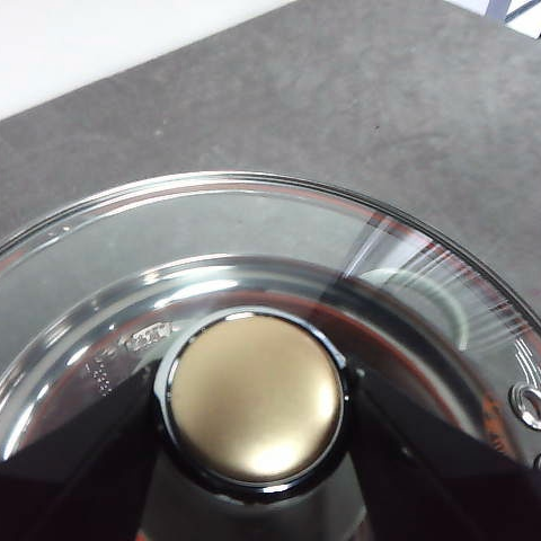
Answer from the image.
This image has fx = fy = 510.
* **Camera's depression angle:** 50°
